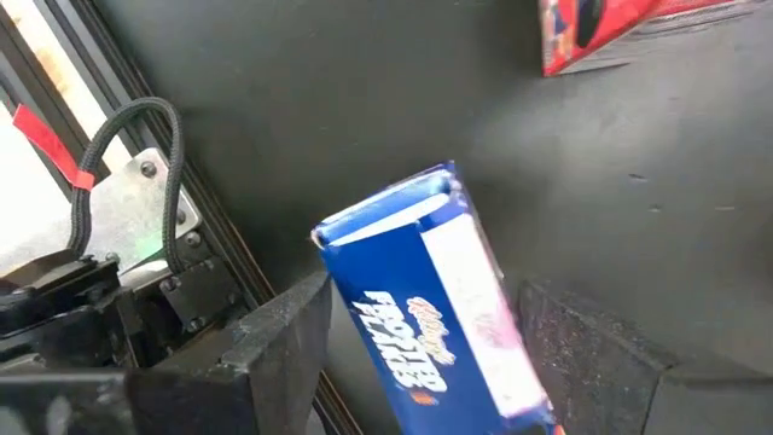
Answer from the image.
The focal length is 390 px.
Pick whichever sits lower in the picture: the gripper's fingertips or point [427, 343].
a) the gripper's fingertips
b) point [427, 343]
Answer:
b
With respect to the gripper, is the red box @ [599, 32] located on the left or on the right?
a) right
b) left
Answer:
a
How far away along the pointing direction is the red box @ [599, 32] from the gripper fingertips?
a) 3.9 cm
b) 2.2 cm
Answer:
a
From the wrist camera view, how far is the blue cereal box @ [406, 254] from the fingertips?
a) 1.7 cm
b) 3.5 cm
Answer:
a
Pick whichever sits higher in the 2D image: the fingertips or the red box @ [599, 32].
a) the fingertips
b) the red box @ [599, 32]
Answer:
b
